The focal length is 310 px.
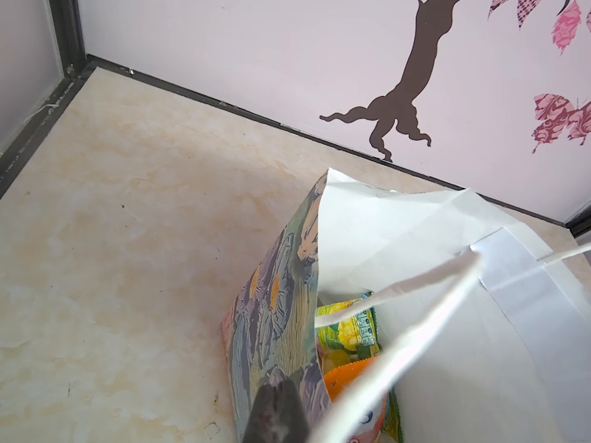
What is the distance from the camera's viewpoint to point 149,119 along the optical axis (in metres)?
0.497

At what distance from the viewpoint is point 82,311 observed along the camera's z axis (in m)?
0.319

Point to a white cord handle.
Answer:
[403,347]

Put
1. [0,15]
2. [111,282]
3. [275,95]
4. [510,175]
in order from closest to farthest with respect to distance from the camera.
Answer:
[111,282], [0,15], [275,95], [510,175]

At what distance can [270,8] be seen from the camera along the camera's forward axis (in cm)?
50.2

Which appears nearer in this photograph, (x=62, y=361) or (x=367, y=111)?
(x=62, y=361)

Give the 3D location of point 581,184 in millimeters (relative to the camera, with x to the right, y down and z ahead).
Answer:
(677, -81, 795)

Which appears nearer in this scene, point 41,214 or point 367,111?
point 41,214

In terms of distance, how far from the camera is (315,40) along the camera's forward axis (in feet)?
1.777

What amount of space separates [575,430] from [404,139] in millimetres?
576

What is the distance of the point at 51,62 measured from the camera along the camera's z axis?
19.25 inches

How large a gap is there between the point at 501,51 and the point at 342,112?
279 mm

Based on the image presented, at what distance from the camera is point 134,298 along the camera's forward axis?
34.6 centimetres

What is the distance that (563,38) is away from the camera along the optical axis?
55.7 cm

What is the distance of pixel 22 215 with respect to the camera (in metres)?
0.344

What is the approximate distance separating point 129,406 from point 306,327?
0.269 metres

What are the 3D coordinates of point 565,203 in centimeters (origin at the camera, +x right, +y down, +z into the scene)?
(67.6, -4.0, 83.9)

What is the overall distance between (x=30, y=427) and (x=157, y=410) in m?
0.105

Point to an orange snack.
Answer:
(350, 375)
